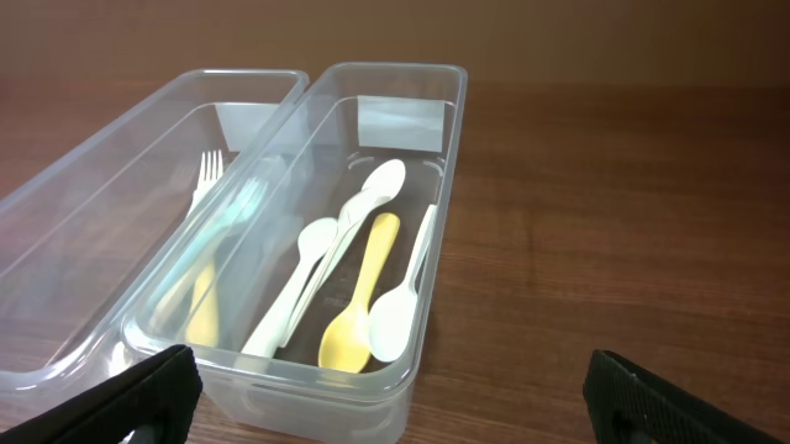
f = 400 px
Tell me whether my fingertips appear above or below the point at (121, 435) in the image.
Above

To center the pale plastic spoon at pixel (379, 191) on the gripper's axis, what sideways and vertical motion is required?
Left by 0.013 metres / down by 0.059 metres

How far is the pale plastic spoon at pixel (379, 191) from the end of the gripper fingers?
0.283 metres

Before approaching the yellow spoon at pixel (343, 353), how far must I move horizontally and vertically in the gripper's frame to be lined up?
Left by 0.031 metres / down by 0.109 metres

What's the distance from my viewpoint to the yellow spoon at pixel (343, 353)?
0.251 metres

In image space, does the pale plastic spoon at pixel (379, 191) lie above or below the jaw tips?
Above

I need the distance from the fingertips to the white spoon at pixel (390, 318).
0.176 metres

